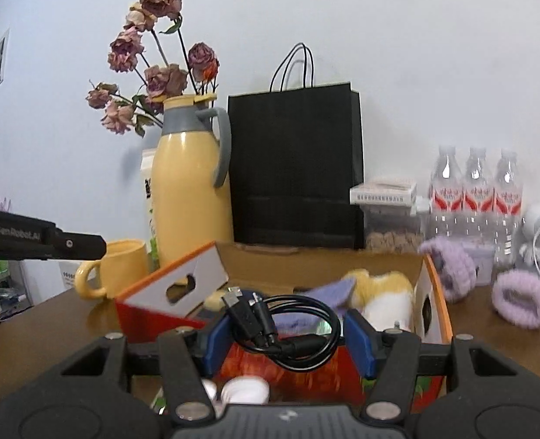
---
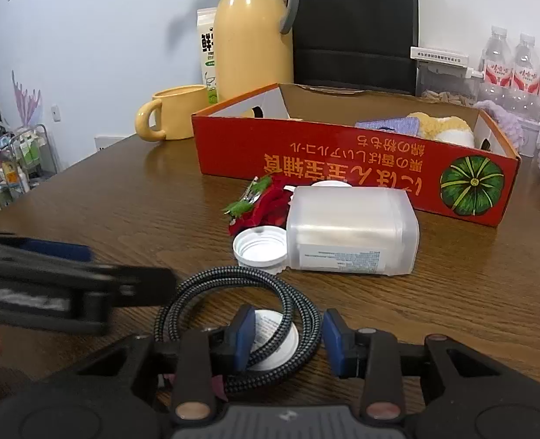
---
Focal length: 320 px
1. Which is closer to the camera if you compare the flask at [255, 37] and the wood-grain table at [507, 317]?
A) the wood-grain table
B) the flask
A
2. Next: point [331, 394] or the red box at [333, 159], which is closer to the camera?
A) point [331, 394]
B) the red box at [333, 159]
A
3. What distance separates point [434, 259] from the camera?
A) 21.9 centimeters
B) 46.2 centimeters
A
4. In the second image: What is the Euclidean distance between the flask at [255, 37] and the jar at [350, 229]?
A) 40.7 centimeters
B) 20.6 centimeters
A
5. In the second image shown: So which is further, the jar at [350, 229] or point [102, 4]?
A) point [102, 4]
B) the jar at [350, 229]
A
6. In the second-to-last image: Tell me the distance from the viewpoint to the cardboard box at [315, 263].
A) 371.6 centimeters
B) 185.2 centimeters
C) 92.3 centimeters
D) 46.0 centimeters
D
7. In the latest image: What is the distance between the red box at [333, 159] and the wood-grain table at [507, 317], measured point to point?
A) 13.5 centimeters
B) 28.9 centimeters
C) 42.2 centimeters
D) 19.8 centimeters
D
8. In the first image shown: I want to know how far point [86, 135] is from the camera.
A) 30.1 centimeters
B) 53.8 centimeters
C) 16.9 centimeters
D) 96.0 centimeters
D
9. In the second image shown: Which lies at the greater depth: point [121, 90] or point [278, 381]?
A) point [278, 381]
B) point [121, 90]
B
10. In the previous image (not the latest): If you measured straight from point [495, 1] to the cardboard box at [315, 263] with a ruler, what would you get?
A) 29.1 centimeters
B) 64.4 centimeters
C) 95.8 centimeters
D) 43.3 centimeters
B
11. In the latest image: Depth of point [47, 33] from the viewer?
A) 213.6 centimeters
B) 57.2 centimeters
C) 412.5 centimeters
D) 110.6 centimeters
D
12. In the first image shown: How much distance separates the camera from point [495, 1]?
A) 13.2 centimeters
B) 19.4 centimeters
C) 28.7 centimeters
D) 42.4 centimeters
D
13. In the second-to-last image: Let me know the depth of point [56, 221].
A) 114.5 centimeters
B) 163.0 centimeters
A
